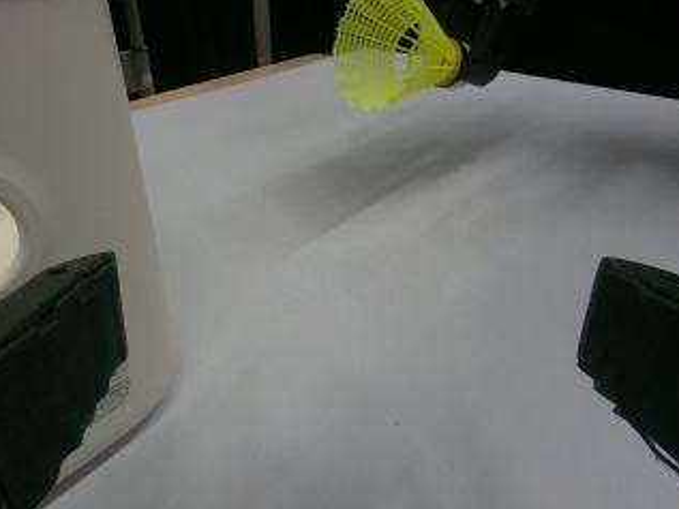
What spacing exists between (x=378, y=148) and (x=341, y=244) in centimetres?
14.9

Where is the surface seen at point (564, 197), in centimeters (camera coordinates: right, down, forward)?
(15.7, -4.0, 33.6)

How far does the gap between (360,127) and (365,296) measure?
0.241 meters

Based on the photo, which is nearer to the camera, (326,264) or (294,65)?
(326,264)

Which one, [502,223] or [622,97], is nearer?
[502,223]

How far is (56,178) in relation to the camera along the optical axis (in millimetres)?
114

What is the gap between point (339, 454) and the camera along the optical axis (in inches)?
6.67

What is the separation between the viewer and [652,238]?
0.975 feet

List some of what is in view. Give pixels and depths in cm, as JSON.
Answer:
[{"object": "bin wall", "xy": [16, 127], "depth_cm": 10.2}, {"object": "shuttlecock", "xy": [397, 50], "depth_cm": 25.4}]

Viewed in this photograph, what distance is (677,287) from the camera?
0.235ft

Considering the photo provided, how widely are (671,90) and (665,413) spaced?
27.26 inches

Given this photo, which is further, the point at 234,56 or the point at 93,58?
the point at 234,56

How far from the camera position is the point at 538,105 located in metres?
0.504

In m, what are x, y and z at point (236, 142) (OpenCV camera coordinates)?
(-0.090, -0.098, 0.401)

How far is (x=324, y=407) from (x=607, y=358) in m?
0.126

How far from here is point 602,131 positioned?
0.446 m

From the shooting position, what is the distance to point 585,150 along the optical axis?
16.01 inches

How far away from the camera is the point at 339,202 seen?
0.321m
